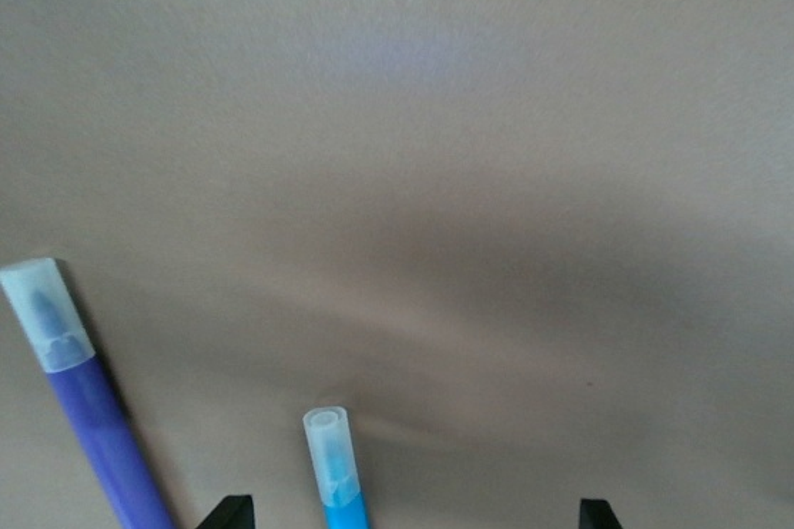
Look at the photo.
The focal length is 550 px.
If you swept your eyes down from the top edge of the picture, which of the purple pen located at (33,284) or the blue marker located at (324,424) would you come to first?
The purple pen
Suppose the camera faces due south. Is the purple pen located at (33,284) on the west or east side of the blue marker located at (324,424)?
East
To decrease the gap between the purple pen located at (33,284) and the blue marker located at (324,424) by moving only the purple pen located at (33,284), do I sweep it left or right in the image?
Right
